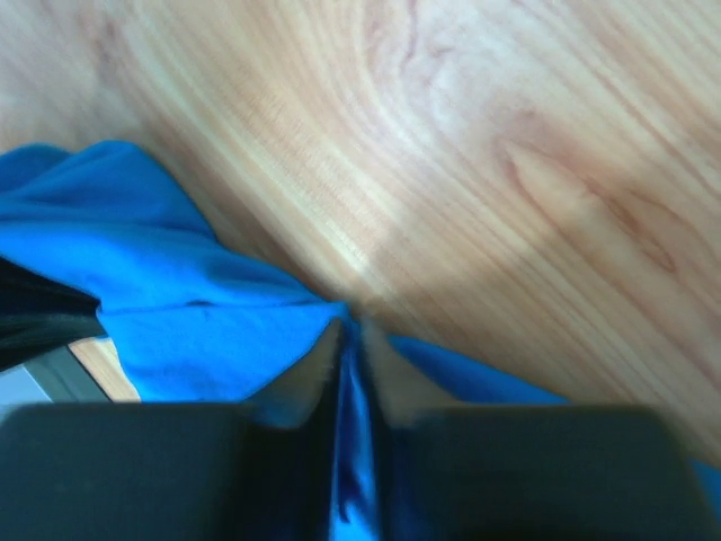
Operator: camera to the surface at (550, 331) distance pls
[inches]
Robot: 4.8 inches.
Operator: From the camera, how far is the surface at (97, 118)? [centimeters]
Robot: 19.5 centimeters.
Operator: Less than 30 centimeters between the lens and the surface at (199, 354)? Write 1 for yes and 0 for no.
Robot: 1
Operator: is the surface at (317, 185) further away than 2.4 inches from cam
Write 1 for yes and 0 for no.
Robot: 1
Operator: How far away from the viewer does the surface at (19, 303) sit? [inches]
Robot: 7.1 inches.
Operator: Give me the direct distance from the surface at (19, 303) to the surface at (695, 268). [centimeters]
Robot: 23.2 centimeters.
